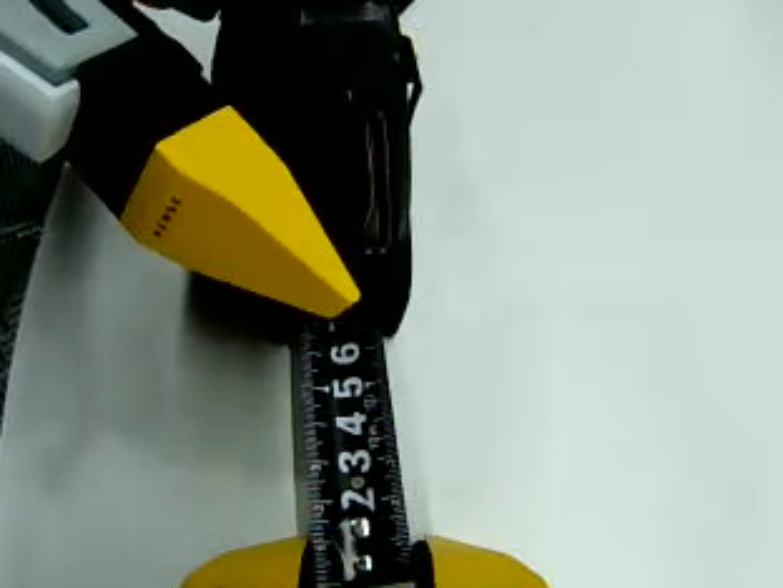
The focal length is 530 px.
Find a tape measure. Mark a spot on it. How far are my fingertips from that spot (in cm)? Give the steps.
Where the fingertips would meet: at (382, 517), depth ≈ 12.5 cm
Tape measure: at (357, 528), depth ≈ 10.9 cm
Ahead = object depth − fingertip depth = 10.9 − 12.5 = -1.6 cm
Right of the fingertips ≈ -0.6 cm
Down from the fingertips ≈ -0.5 cm
Straight-line distance = √(ahead² + right² + down²) = √((-1.6)² + (-0.6)² + (-0.5)²) = 1.8 cm
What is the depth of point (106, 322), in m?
0.164
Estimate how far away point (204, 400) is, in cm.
15.0
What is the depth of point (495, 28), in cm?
24.0
